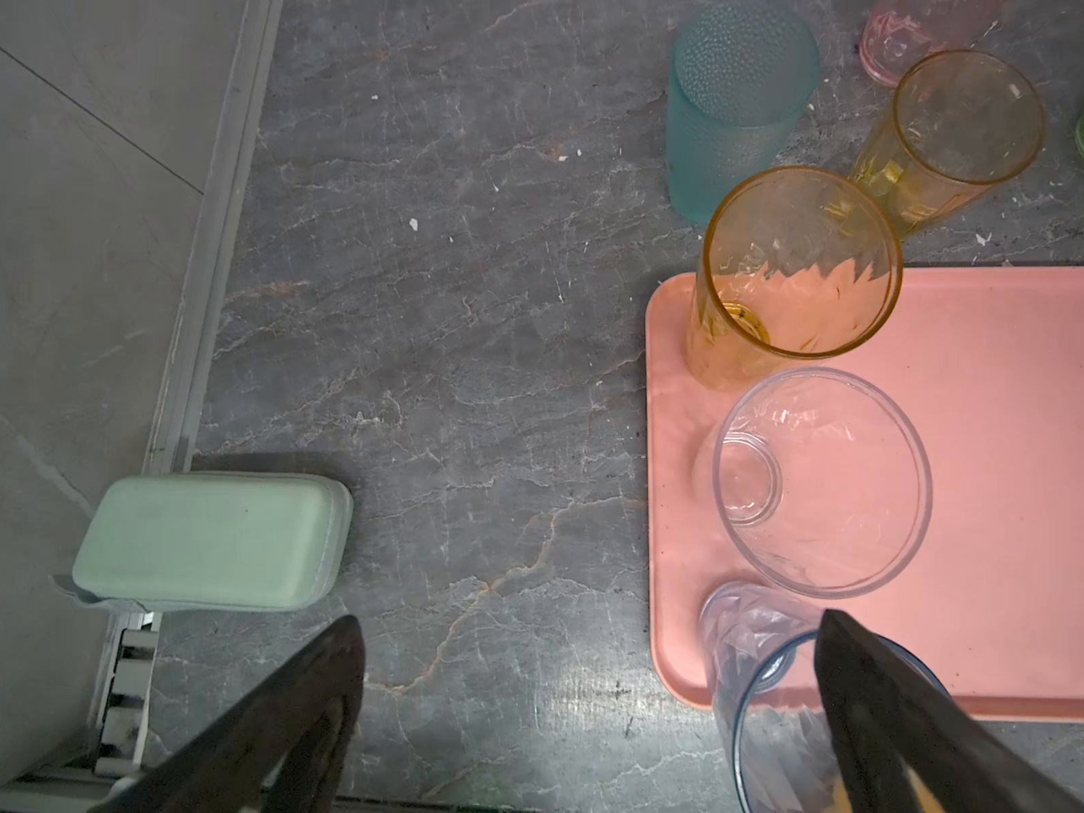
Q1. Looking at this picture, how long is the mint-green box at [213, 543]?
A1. Tip to tip, the mint-green box at [213, 543] measures about 0.172 m.

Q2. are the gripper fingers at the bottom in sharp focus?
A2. no, they look dark and blurry.

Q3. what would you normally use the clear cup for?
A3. drinking from

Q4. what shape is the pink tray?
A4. it looks like a rectangle with rounded corners.

